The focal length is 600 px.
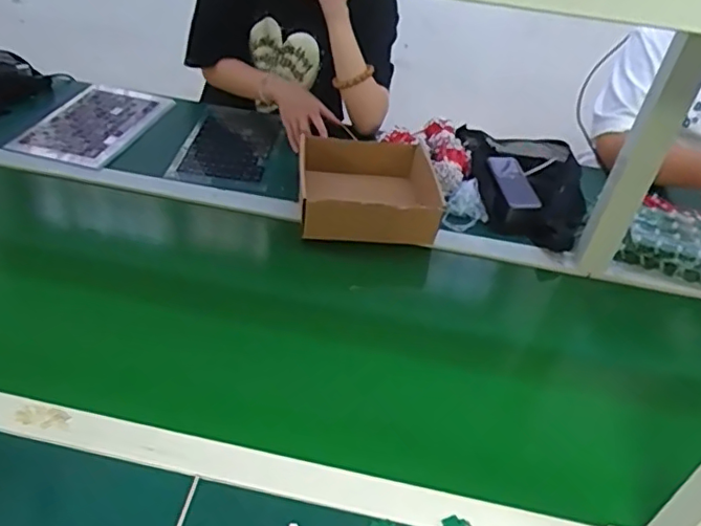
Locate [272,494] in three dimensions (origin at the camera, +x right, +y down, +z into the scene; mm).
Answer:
(-73, 218, 565)

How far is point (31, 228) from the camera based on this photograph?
3.741 ft

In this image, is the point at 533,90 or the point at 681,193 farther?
the point at 533,90

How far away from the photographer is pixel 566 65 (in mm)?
1768

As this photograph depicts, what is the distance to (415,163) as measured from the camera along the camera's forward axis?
1.033m

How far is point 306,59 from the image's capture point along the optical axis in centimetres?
118.9

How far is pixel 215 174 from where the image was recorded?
999 millimetres

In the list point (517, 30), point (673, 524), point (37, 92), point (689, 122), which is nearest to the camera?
point (673, 524)

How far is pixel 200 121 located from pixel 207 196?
20.9cm

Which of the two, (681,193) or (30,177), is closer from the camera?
(30,177)

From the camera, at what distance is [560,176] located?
40.04 inches

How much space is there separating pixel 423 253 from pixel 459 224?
0.300 feet

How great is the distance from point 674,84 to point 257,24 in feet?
2.366

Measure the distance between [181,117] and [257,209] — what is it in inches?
10.14

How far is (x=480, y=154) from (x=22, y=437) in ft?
2.572

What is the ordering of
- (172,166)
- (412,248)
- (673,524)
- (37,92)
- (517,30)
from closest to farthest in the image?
(673,524)
(412,248)
(172,166)
(37,92)
(517,30)

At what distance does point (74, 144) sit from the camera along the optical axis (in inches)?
39.32

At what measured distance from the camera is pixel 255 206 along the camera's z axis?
3.180 feet

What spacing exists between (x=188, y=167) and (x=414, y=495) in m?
0.677

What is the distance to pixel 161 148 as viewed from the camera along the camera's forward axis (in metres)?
1.019

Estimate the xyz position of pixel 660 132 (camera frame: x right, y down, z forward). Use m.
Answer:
(0.378, -0.160, 0.763)

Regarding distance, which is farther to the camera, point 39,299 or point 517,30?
point 517,30

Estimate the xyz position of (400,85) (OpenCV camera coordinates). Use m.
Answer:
(0.154, -0.548, 1.873)
